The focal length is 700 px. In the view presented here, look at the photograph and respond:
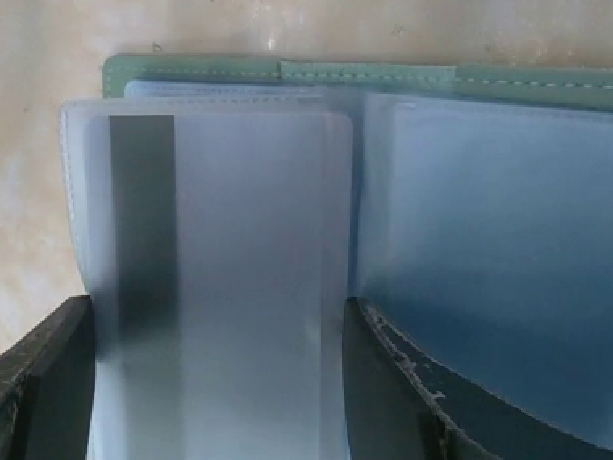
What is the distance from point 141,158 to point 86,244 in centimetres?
2.3

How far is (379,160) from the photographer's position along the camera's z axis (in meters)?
0.142

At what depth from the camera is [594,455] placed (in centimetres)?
7.5

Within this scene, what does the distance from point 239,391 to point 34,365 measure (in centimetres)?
6.1

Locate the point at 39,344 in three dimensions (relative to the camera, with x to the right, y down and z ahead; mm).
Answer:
(-43, 18, 109)

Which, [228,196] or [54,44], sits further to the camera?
[54,44]

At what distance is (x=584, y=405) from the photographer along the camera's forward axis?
0.142 m

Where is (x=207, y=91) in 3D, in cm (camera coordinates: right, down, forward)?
(-2.5, -3.5, 17.4)

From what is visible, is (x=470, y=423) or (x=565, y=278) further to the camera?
(x=565, y=278)

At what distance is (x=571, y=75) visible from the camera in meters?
0.141

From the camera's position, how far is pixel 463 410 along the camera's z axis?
0.090m

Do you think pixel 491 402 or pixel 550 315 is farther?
pixel 550 315

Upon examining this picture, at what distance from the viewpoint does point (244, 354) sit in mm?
151

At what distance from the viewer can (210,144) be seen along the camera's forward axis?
0.139 m

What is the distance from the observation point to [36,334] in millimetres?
114

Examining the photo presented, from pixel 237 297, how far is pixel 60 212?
8.7 centimetres

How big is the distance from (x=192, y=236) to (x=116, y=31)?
75 mm

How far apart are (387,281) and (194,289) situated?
4.0cm

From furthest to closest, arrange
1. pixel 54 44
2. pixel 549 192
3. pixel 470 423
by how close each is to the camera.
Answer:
pixel 54 44
pixel 549 192
pixel 470 423

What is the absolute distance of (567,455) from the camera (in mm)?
74

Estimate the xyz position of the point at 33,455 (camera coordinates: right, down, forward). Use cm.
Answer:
(-3.6, 3.0, 9.0)

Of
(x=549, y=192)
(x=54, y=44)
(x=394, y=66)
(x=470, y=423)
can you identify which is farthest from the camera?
(x=54, y=44)
